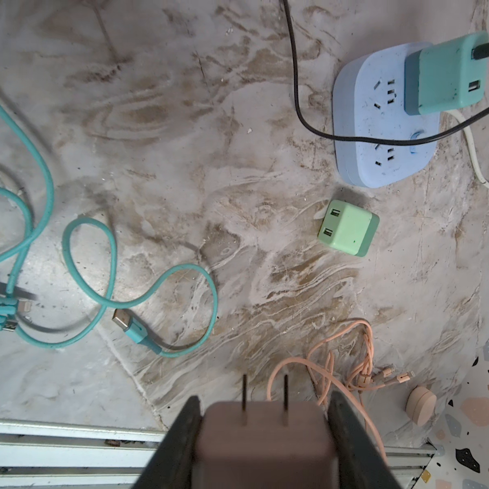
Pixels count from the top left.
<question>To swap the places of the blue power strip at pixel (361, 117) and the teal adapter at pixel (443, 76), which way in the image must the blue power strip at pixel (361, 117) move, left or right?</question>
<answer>Right</answer>
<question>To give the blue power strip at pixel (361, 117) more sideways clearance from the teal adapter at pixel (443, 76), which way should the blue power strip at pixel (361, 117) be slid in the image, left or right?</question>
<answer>Left</answer>
